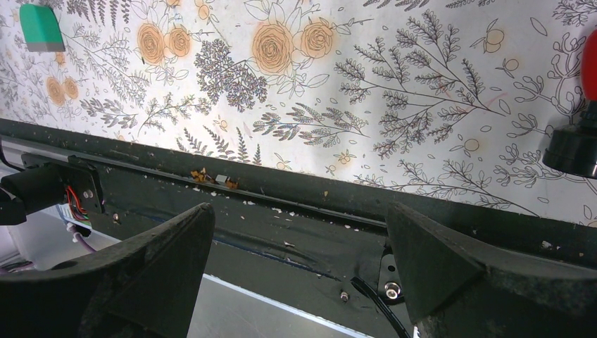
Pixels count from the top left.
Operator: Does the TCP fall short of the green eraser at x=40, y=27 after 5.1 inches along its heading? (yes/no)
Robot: yes
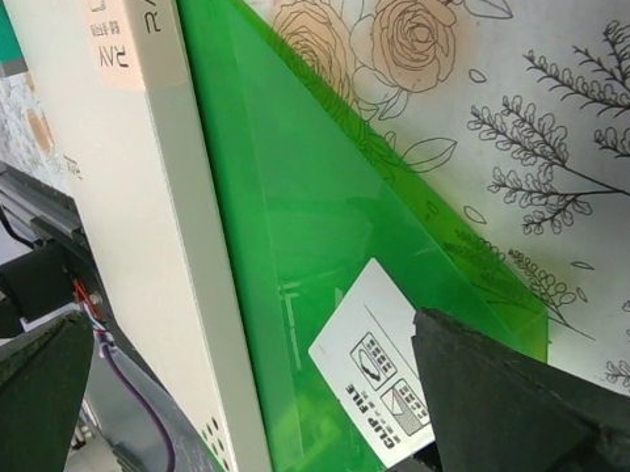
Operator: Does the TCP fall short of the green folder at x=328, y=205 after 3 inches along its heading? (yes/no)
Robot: no
